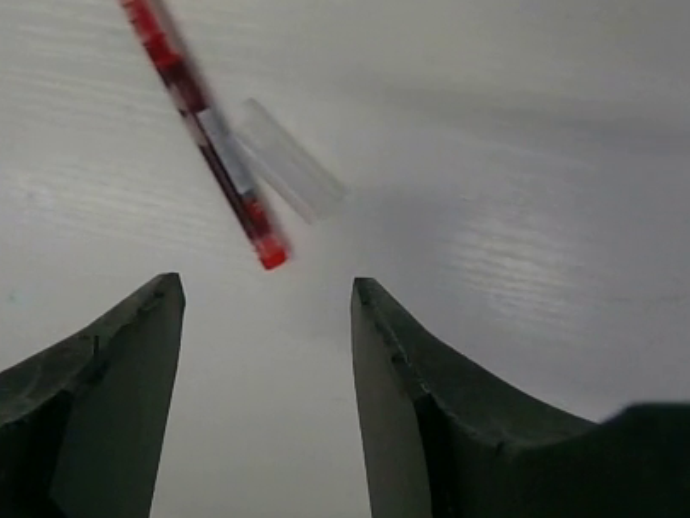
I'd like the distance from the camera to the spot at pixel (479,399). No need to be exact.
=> ~8 cm.
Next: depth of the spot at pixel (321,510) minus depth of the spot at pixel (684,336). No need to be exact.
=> ~5 cm.
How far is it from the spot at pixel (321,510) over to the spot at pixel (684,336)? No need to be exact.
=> ~15 cm.
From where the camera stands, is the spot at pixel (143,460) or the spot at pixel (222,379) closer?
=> The spot at pixel (143,460).
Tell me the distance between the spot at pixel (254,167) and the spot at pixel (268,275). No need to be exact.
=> ~4 cm.
